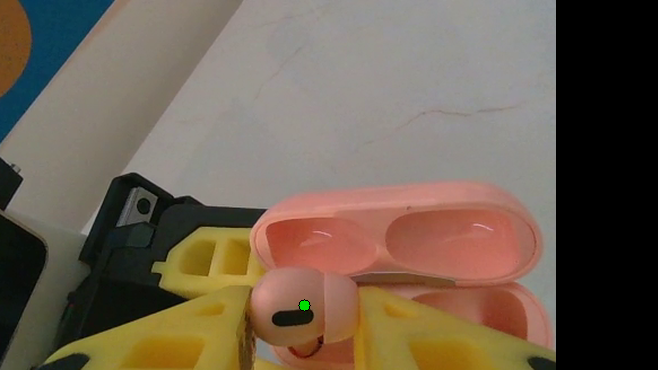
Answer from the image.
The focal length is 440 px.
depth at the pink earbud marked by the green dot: 8 cm.
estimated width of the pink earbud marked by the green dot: 2 cm.
